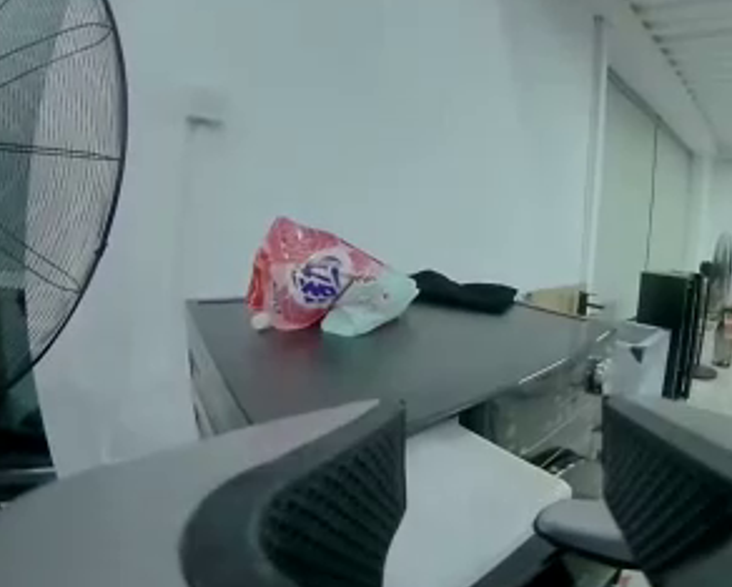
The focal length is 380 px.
> Pixel (632, 229): less than 500 centimetres from camera? True or false?
True
> How far back from the lens is pixel (261, 274) in centimeters? Round it.
Approximately 62 centimetres
> What's the 3D distance pixel (261, 274) to pixel (299, 101) in centimeters? Round it.
Approximately 60 centimetres
> Please compute the straight-line distance between pixel (297, 452) and pixel (612, 154). Use centimeters. Round it.
Approximately 297 centimetres
> How far does the camera sit from pixel (612, 154) in centimeters? Round it.
Approximately 222 centimetres
> how far between pixel (482, 154) and pixel (632, 229)
Use centimeters. Round it.
Approximately 220 centimetres
> How far away from the viewer does pixel (482, 154) sit in centimeters? Round it.
Approximately 137 centimetres
> Taking 5.5 centimetres as the threshold, is pixel (297, 452) beyond it from the camera? True or false?
True
